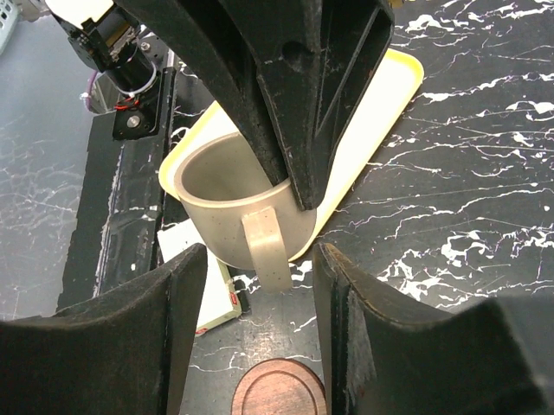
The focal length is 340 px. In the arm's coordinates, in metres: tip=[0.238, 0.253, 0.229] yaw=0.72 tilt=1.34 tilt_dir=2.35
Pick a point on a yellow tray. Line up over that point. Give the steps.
Yellow tray: at (399, 75)
Going straight down, the gripper lands at: (259, 249)
Offset right in the picture ≈ 0.127 m
Offset up in the picture ≈ 0.284 m
Picture right, in the arm's axes = (cos(yaw), sin(yaw)) = (cos(0.72), sin(0.72)) = (0.752, 0.659)
Picture up, in the arm's axes = (-sin(yaw), cos(yaw)) = (-0.659, 0.752)
Move = offset right × picture right + offset up × picture up = 0.127 × (0.752, 0.659) + 0.284 × (-0.659, 0.752) = (-0.092, 0.297) m
New position = tip + move = (0.238, 0.253) + (-0.092, 0.297) = (0.146, 0.550) m
Distance to move = √((-0.092)² + 0.297²) = 0.311 m
Lined up before moving (within 0.02 m)? 0.311 ≥ 0.02, so no
